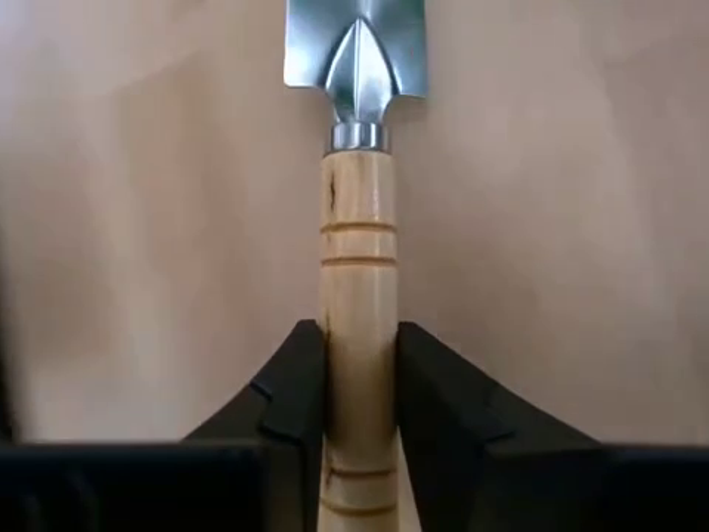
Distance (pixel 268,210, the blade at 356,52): 0.047 meters.
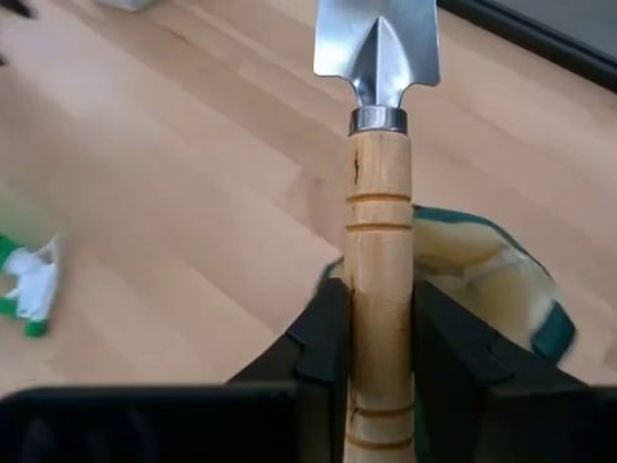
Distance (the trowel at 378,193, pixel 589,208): 0.352 meters.
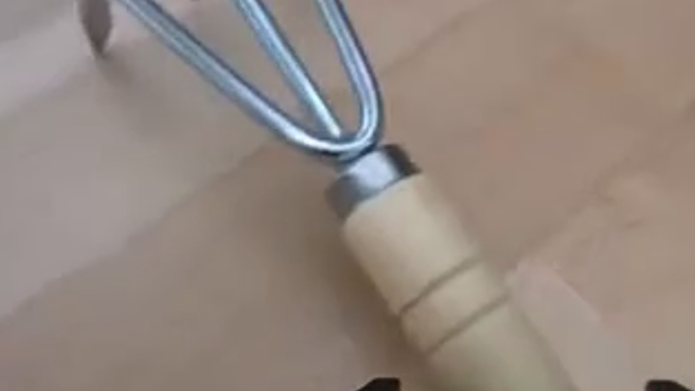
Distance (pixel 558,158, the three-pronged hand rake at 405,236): 0.045 meters.
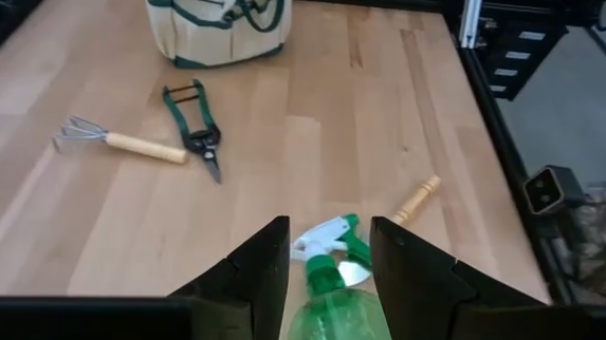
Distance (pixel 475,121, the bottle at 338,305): 0.355 meters.
